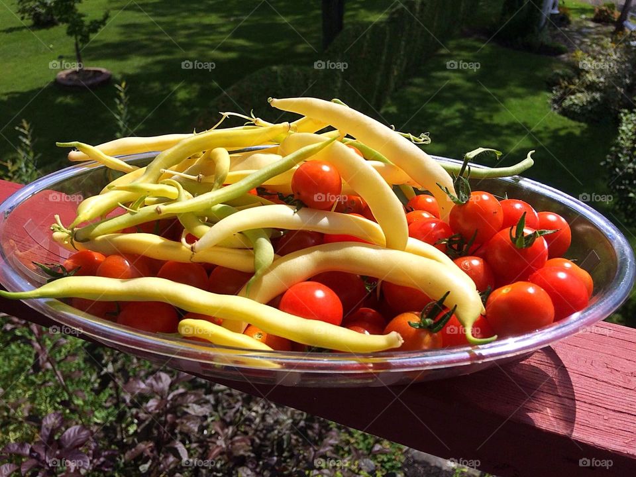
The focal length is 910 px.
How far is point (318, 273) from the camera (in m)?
0.433
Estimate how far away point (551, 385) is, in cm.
40.0
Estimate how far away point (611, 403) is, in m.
0.390
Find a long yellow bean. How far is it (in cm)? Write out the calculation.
Location: (376, 268)
Edge pixels: (273, 264), (476, 290)
Size in the image = √((476 − 273)² + (290 − 264)²) = 205 px
Physical size ≈ 9.5 cm
Distance = focal length × physical size / size in the image = 910 × 9.5 / 205 = 42.2 cm
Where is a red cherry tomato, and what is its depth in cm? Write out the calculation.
Location: (519, 309)
Edge pixels: (485, 314), (552, 304)
Size in the image = √((552 − 485)² + (314 − 304)²) = 68 px
Physical size ≈ 3.0 cm
Distance = focal length × physical size / size in the image = 910 × 3.0 / 68 = 40.1 cm
